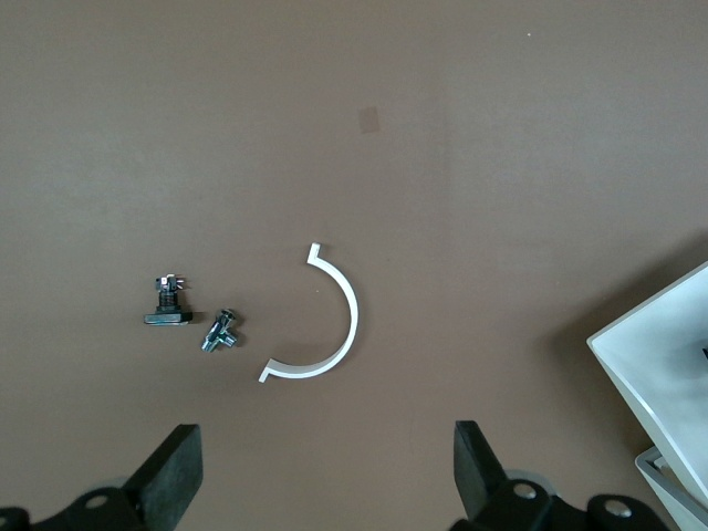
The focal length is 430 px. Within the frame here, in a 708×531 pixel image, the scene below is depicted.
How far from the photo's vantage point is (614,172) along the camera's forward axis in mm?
526

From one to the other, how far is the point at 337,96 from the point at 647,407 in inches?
19.20

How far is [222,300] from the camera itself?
570mm

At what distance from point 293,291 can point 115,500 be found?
0.46 m

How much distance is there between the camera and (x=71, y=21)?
20.99 inches

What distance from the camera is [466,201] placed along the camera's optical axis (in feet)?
1.77

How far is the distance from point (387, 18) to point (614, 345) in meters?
0.48

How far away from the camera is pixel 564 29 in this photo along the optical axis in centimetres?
50.7

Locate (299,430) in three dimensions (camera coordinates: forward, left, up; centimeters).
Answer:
(58.9, 8.0, -22.1)

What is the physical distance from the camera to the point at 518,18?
0.51 metres

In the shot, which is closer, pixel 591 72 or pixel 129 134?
pixel 591 72

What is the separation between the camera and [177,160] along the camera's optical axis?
0.55m

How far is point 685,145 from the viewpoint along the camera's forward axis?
0.52 meters

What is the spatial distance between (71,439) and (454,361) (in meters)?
0.55

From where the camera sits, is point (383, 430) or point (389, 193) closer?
point (389, 193)

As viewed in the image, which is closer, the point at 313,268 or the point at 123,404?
the point at 313,268

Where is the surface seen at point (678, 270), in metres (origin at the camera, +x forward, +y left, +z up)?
(0.539, -0.407, 0.000)

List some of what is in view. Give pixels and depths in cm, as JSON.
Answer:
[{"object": "drawer", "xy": [665, 354], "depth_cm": 52.5}]
